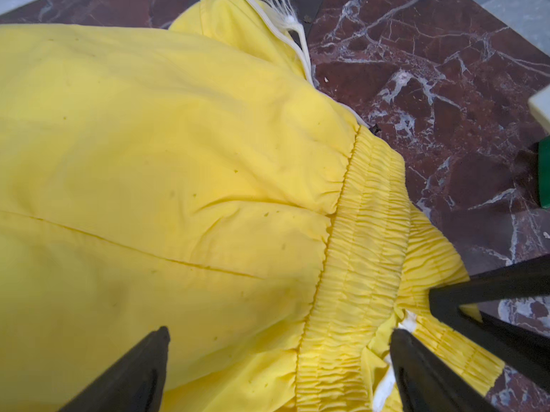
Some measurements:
Q1. Measure how far the waistband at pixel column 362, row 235 is from the gripper's fingertips.
A1. 8.4cm

